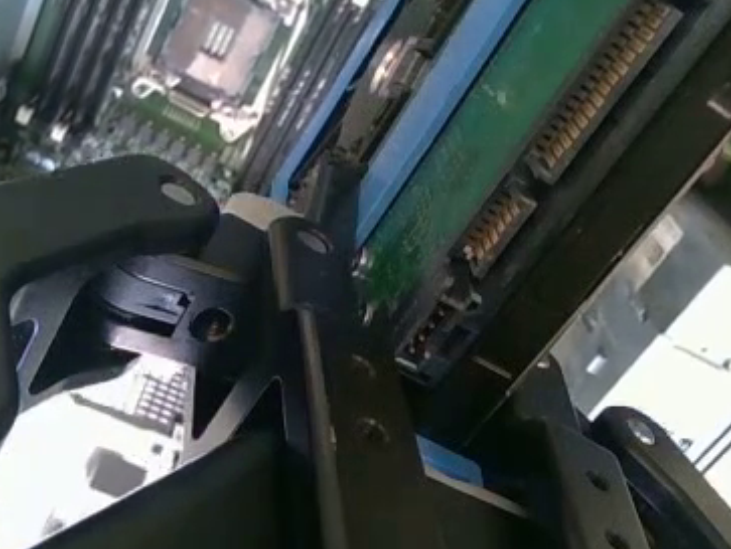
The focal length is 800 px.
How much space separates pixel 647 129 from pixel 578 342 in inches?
13.78

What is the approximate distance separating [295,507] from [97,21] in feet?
1.413

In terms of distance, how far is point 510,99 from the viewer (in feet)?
0.372

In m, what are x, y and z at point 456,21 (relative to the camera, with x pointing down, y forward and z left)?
(-0.047, 0.146, -0.017)

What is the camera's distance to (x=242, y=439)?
87 millimetres

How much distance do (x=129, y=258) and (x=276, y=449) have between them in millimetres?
31

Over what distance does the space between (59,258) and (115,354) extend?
2.2 cm

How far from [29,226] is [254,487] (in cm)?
3.8

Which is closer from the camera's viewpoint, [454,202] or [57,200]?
[57,200]

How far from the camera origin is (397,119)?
0.149m

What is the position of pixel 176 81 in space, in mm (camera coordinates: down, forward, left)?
(-113, 464, 111)

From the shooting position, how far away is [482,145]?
0.116 m

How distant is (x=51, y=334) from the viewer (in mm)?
95

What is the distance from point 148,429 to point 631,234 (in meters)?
0.338

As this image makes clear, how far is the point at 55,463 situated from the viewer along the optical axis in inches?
24.83

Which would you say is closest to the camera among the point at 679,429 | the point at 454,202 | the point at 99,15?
the point at 454,202

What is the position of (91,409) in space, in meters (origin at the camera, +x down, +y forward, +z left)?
(0.066, 0.392, 0.134)

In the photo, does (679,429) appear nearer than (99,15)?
Yes

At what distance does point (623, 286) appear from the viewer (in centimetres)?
41.9

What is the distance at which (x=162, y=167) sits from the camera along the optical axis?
11.2cm

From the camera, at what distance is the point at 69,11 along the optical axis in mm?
445

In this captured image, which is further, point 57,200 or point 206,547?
point 57,200

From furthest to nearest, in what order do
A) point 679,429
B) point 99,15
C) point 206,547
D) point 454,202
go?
point 99,15 → point 679,429 → point 454,202 → point 206,547
